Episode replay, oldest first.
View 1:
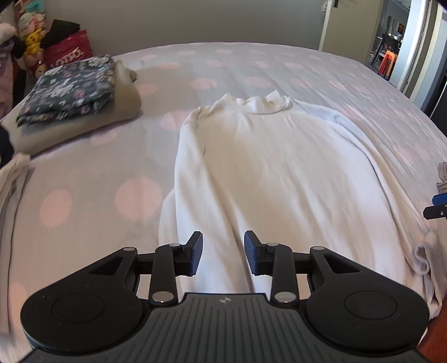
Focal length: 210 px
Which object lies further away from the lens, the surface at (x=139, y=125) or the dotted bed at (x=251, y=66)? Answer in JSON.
{"answer": "dotted bed at (x=251, y=66)"}

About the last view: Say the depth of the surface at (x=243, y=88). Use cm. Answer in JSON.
{"answer_cm": 48.3}

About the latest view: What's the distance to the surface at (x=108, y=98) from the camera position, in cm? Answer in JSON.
{"answer_cm": 32.2}

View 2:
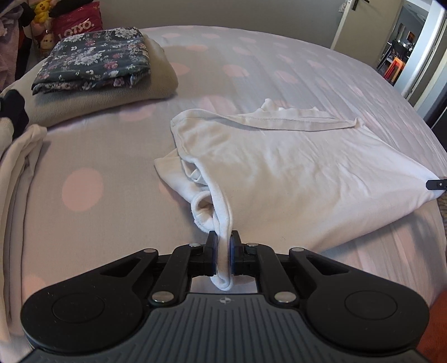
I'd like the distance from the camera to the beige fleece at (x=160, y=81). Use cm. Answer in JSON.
{"answer_cm": 33.0}

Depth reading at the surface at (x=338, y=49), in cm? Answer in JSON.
{"answer_cm": 139.1}

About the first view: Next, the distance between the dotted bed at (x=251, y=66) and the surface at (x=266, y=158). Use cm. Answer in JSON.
{"answer_cm": 44.0}

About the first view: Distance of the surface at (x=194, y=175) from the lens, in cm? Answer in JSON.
{"answer_cm": 25.0}

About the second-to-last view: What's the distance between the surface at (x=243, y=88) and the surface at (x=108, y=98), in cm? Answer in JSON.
{"answer_cm": 32.0}

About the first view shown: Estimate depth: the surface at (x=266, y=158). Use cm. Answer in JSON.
{"answer_cm": 33.0}

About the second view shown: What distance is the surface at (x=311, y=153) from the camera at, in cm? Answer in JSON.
{"answer_cm": 30.4}

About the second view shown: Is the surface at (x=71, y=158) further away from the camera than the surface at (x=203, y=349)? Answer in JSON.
{"answer": true}

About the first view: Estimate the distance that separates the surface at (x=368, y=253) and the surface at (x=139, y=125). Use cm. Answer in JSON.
{"answer_cm": 44.7}

